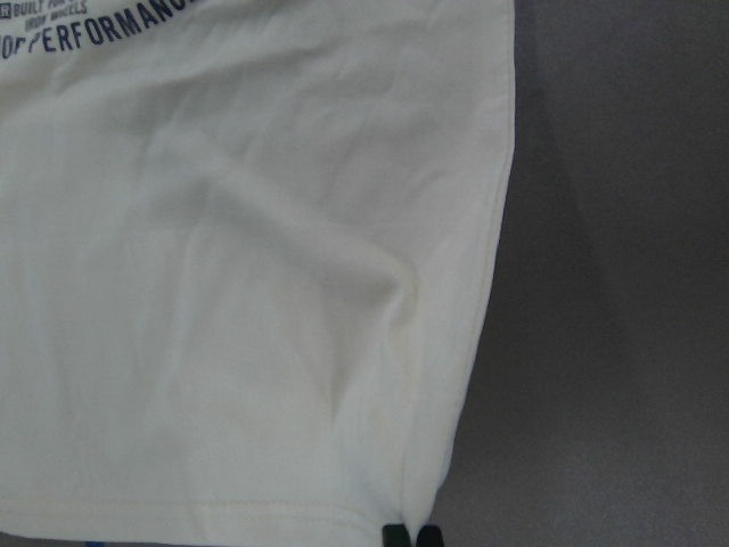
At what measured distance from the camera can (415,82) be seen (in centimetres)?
20.9

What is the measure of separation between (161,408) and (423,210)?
5.65 inches

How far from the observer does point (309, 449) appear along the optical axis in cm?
22.2

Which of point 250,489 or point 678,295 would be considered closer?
point 678,295

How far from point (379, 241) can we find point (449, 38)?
0.083 metres

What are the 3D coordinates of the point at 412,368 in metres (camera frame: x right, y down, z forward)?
(0.018, 0.037, 0.200)

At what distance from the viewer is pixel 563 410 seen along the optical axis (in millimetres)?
211

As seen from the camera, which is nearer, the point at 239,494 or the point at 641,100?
the point at 641,100

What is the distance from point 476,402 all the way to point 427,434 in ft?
0.120

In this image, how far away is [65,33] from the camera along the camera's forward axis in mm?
227

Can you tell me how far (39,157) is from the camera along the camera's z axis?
0.773 ft

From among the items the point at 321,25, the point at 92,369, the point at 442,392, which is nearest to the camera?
the point at 442,392

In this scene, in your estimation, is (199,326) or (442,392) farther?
(199,326)

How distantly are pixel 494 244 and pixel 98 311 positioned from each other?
0.561 feet

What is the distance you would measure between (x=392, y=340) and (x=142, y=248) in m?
0.115

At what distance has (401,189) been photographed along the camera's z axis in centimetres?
21.2

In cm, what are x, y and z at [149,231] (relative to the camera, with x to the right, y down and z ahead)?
(-9.3, -1.7, 22.7)

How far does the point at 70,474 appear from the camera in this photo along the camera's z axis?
0.797ft

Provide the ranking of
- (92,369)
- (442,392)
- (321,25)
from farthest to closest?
(92,369) → (321,25) → (442,392)

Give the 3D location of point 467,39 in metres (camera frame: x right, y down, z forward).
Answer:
(0.039, -0.090, 0.204)

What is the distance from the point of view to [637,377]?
20.6 centimetres

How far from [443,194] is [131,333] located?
0.147 metres

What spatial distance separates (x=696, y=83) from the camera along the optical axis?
19.4 cm
